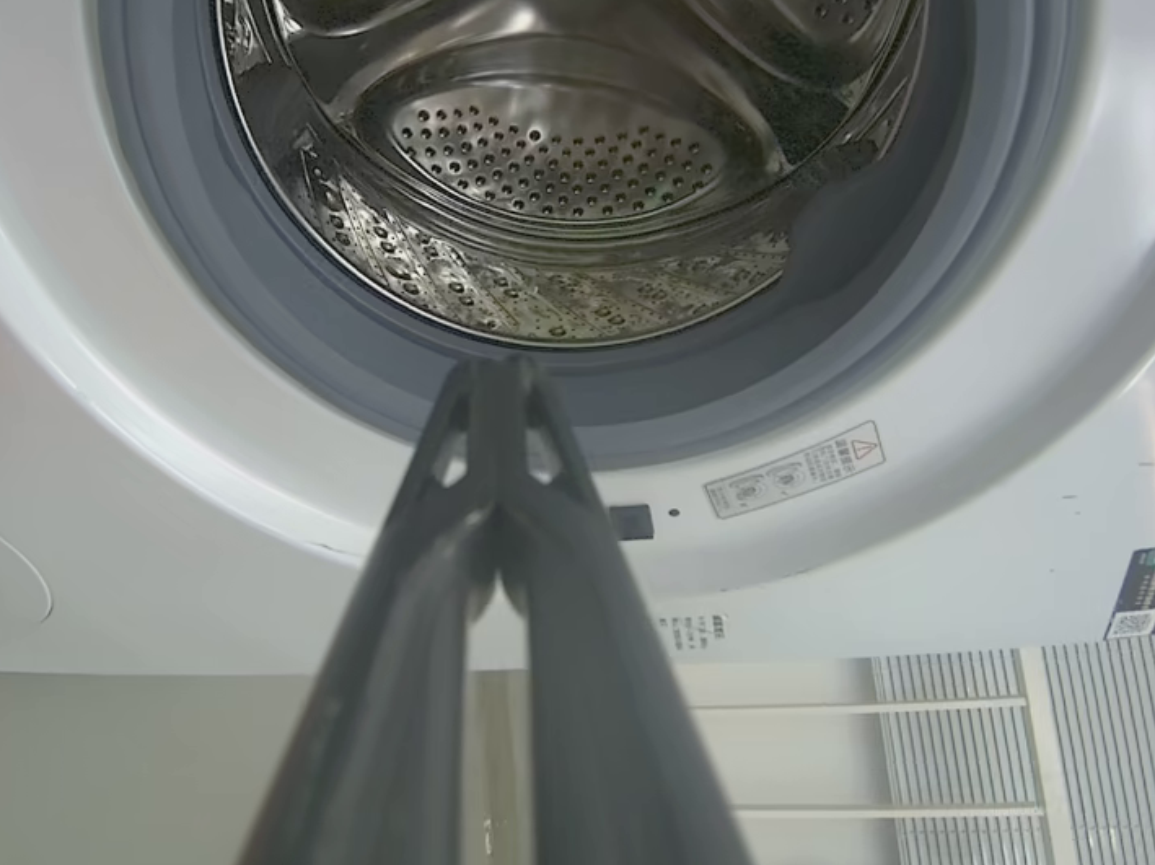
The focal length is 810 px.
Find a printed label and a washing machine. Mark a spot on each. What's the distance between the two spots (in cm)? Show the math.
Printed label: at (843, 456), depth: about 36.8 cm
Washing machine: at (929, 109), depth: about 29.1 cm
Difference across the image: about 13.8 cm
Depth difference = 36.8 - 29.1 = 7.7 cm
Distance = sqrt(difference across the image^2 + depth difference^2) = sqrt(13.8^2 + 7.7^2) = 15.8 cm
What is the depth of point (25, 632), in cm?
50.9
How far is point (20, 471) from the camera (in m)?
0.417
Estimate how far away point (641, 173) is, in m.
0.723
